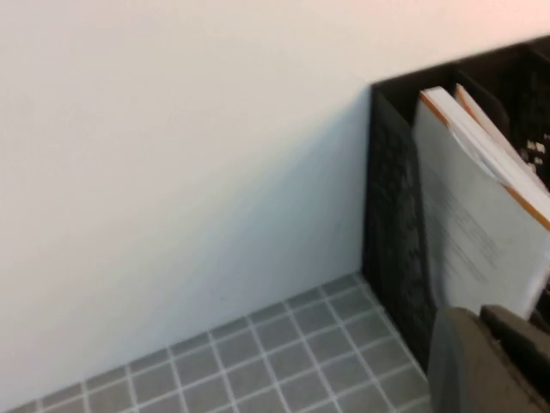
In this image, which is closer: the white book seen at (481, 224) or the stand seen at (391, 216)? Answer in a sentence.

Between the white book seen at (481, 224) and the stand seen at (391, 216), the one closer to the camera is the white book.

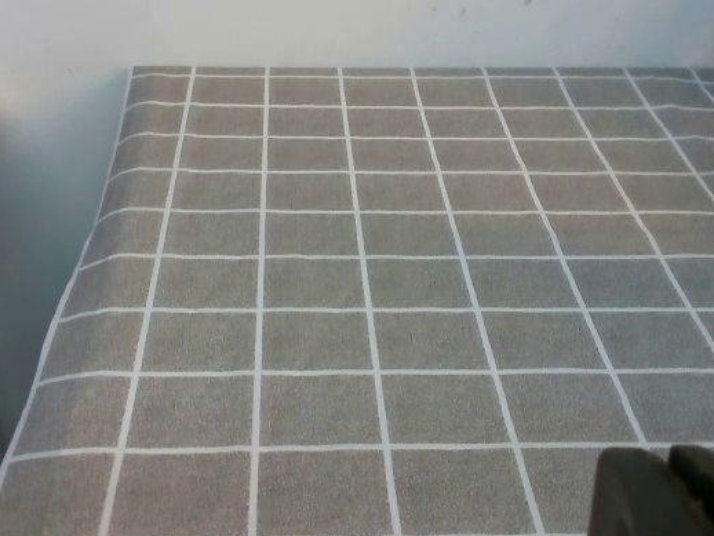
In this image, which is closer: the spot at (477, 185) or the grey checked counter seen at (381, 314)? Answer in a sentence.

Between the spot at (477, 185) and the grey checked counter seen at (381, 314), the one closer to the camera is the grey checked counter seen at (381, 314).

